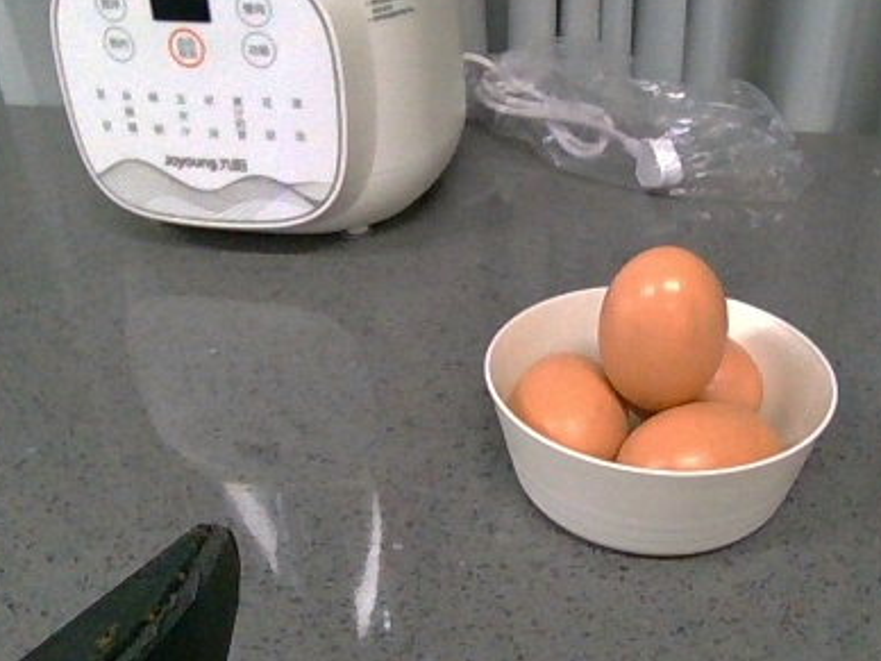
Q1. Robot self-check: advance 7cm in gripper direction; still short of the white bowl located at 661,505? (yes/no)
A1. Yes.

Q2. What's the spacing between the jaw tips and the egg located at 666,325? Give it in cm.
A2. Approx. 19.3cm.

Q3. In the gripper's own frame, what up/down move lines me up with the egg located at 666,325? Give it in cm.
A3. Down by 6.8cm.

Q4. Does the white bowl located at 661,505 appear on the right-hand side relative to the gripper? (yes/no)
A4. Yes.

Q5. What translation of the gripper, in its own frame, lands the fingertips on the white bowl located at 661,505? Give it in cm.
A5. Right by 3.6cm, then down by 10.9cm, then forward by 13.8cm.

